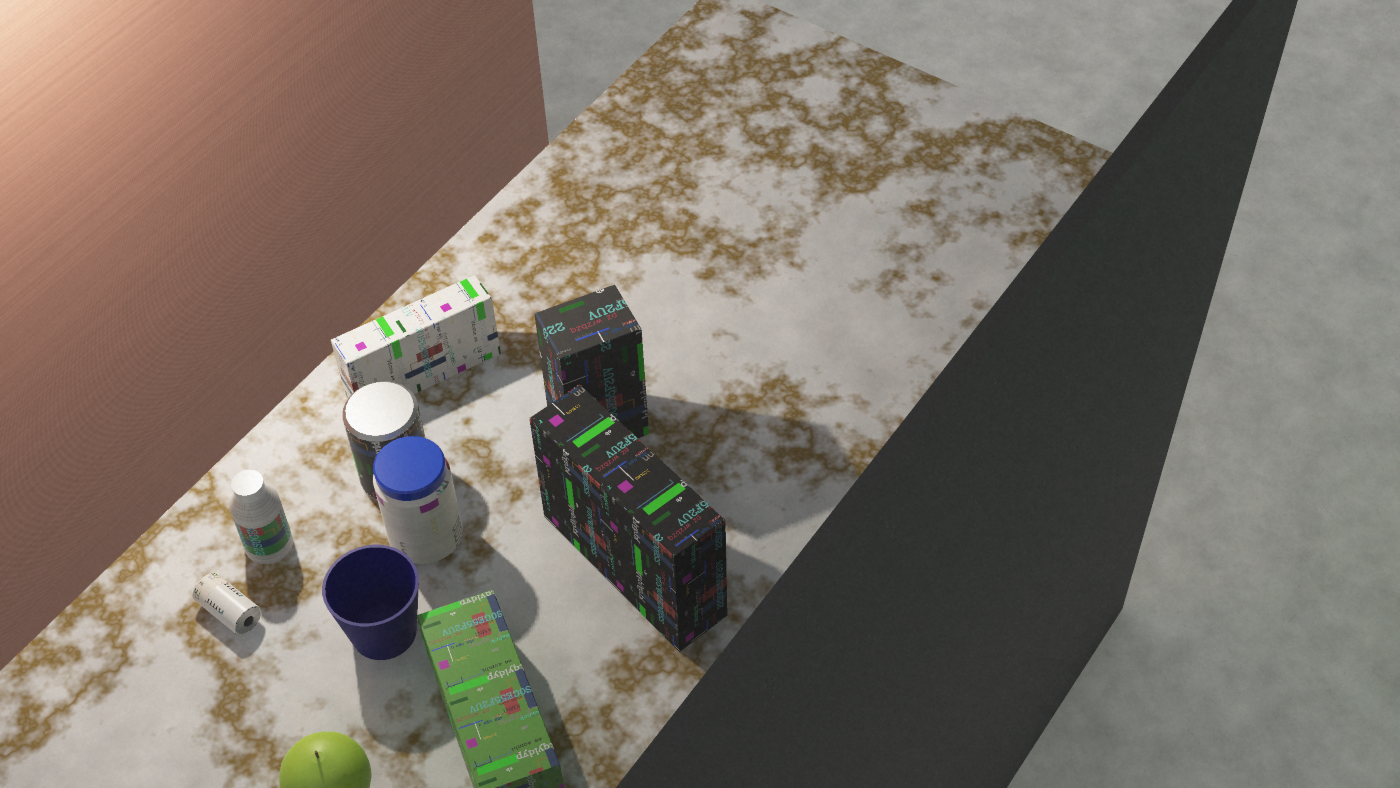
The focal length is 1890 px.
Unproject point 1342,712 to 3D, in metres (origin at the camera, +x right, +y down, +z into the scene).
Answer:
(0.922, 0.457, 2.708)

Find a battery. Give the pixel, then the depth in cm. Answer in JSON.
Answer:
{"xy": [227, 603], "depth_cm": 179.6}

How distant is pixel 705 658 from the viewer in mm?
1784

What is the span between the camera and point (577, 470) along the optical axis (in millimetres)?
1736

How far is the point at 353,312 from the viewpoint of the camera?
8.666ft

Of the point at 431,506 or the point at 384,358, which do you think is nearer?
the point at 431,506

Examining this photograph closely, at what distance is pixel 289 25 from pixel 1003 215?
0.87 meters

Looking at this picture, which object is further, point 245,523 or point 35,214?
point 35,214

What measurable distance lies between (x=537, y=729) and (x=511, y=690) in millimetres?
47

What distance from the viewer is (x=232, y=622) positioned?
1.79 m

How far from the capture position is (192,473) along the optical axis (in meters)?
2.49

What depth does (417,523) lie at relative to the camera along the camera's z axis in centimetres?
179.7

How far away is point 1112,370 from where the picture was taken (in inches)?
77.21

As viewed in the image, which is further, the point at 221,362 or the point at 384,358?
the point at 221,362

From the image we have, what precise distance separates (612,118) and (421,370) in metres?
0.45

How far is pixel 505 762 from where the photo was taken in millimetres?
1646

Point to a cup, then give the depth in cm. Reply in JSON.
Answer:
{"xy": [374, 598], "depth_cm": 181.6}

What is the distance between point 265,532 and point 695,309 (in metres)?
0.53

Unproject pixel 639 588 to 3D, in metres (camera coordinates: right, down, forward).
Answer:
(-0.057, 0.183, 1.779)
